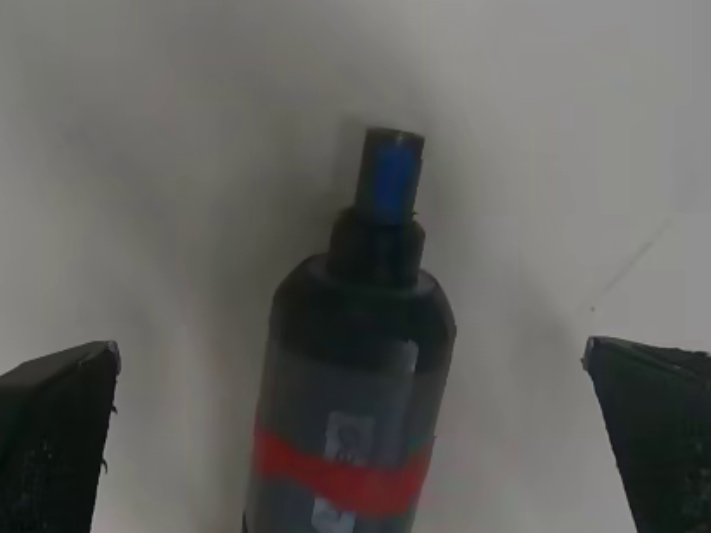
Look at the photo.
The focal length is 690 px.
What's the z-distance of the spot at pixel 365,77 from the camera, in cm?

11.5 centimeters

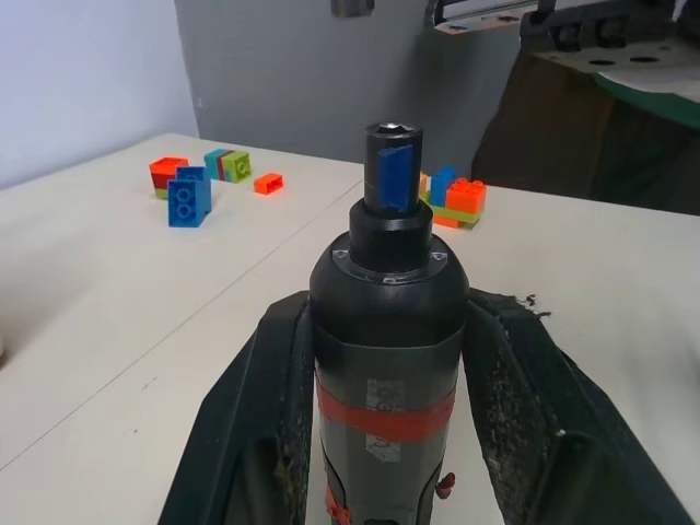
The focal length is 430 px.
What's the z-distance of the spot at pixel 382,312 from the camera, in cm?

7.9 centimeters

